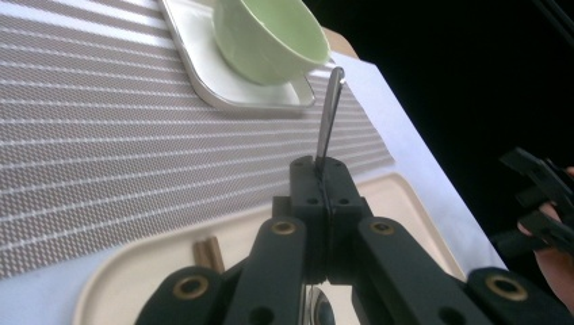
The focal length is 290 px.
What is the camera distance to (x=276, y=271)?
0.187ft

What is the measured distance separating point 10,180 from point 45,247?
36mm

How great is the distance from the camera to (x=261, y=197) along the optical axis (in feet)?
0.764

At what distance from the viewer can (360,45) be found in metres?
1.447

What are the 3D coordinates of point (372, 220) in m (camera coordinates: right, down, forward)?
(0.022, 0.015, 0.075)

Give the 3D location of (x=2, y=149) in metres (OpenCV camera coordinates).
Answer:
(-0.137, -0.006, 0.140)

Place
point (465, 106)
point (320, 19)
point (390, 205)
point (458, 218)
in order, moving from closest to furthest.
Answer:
point (390, 205) → point (458, 218) → point (465, 106) → point (320, 19)

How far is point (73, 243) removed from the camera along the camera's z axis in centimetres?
13.9

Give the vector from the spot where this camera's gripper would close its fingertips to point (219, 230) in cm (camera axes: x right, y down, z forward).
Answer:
(-5.3, 3.7, 7.6)

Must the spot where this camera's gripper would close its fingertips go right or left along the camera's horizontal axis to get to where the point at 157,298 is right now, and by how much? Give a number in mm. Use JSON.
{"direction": "left", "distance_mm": 33}

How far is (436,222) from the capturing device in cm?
42.3

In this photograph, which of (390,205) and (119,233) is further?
(390,205)

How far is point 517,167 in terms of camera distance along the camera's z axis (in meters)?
0.354

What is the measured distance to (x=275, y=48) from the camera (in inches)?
9.30

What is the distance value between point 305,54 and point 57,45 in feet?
0.706

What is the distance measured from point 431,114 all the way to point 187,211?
1.356 m

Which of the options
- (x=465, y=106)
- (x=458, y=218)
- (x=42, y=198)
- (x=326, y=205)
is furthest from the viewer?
(x=465, y=106)

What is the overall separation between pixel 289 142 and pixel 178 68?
0.119 metres

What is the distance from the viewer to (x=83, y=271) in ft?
0.447

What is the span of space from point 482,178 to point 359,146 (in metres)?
1.136

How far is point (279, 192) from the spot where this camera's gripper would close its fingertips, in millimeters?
137

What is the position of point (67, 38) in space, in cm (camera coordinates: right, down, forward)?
(-14.4, -8.1, 19.1)

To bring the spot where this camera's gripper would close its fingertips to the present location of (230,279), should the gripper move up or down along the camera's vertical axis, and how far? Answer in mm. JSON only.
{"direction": "down", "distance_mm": 16}

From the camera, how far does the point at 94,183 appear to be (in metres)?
0.159

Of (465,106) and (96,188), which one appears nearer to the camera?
(96,188)

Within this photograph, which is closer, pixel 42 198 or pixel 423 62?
pixel 42 198

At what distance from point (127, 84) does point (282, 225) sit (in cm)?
18.4
